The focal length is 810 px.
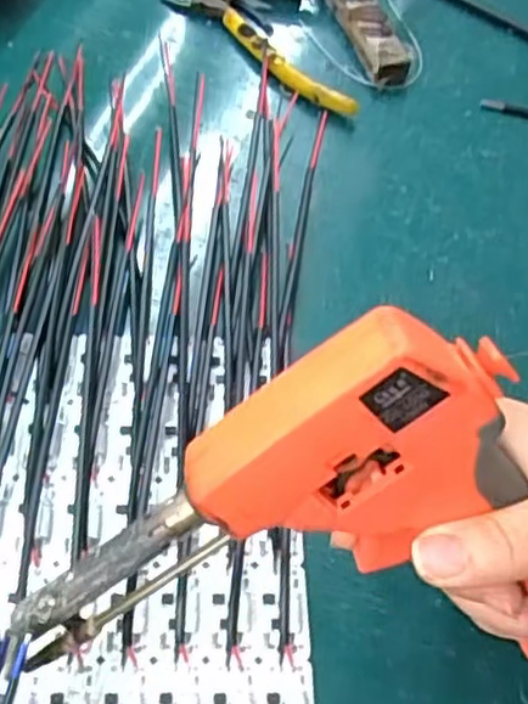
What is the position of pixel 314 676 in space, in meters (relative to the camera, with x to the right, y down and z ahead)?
(0.018, 0.122, 0.321)

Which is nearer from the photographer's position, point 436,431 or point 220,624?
point 436,431

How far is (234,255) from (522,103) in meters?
0.218

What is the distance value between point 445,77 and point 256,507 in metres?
0.345

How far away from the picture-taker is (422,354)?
0.225m

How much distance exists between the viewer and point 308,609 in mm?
331

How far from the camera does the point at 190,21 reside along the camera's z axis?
19.14 inches

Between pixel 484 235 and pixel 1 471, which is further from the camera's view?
pixel 484 235

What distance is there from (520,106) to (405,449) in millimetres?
316

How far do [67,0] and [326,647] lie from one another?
39.1 cm

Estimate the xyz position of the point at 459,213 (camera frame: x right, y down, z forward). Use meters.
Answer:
(0.105, -0.076, 0.441)

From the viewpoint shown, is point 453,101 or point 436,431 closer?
point 436,431

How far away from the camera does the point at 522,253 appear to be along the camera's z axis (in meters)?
0.433

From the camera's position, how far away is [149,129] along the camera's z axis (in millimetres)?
442

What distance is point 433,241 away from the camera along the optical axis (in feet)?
1.411

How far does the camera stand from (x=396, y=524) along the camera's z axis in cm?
26.1

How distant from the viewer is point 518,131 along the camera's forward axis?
0.474 meters

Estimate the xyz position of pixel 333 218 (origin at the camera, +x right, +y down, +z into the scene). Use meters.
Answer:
(0.037, -0.071, 0.427)

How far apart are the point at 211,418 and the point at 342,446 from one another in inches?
5.41

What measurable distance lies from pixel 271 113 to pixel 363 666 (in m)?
0.294

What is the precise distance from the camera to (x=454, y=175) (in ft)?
1.490

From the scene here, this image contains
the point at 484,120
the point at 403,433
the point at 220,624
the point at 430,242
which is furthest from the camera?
the point at 484,120

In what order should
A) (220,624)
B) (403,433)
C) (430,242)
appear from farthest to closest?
1. (430,242)
2. (220,624)
3. (403,433)
